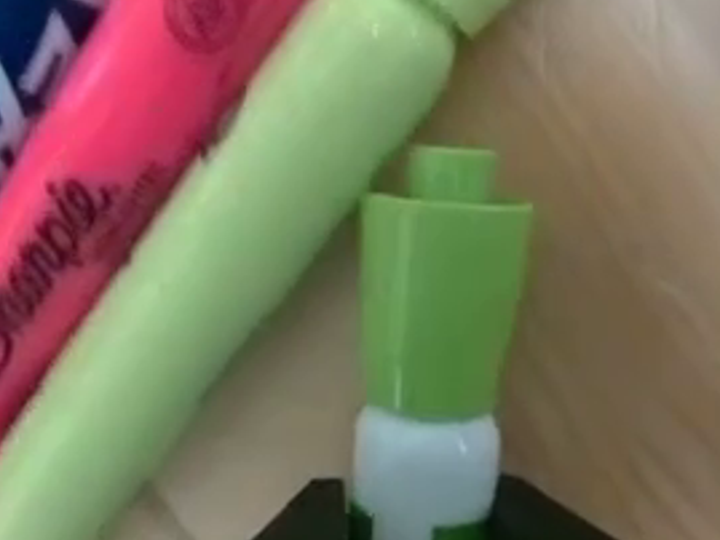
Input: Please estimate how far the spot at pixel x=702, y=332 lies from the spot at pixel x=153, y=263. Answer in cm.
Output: 6.3 centimeters
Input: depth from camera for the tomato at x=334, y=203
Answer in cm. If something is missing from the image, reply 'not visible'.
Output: not visible
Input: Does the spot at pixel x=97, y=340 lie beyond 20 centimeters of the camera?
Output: nope
